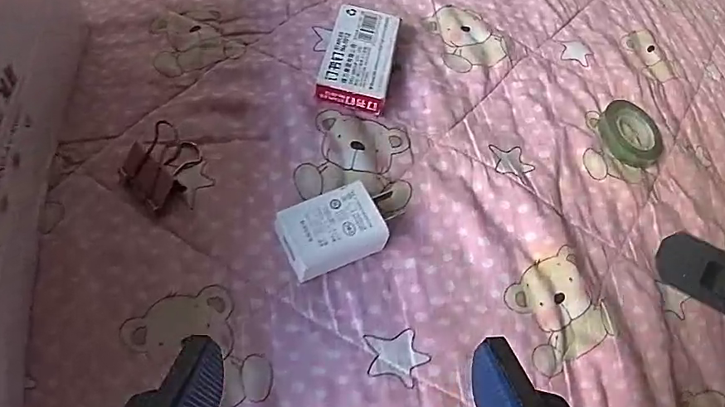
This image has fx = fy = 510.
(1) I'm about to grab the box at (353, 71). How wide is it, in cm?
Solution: In reality, the box at (353, 71) is 3.7 centimetres wide.
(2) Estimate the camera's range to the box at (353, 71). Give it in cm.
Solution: The depth of the box at (353, 71) is 26.9 centimetres.
